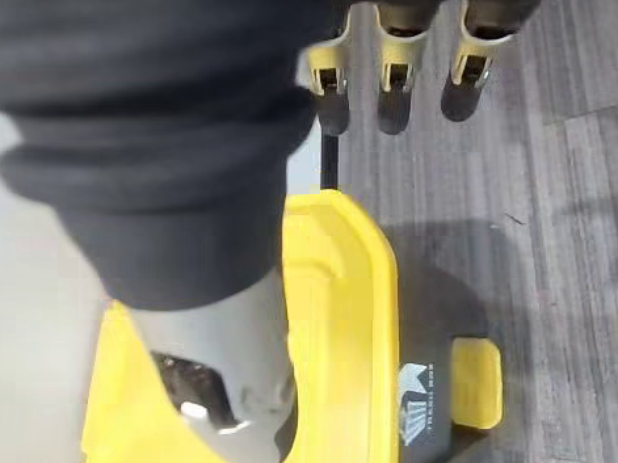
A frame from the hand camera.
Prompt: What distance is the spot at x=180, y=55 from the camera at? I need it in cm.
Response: About 4.3 cm

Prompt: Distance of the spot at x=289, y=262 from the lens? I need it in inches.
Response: About 12.4 in

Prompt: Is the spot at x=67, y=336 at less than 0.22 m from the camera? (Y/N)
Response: N

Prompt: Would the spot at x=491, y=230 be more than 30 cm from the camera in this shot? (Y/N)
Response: Y

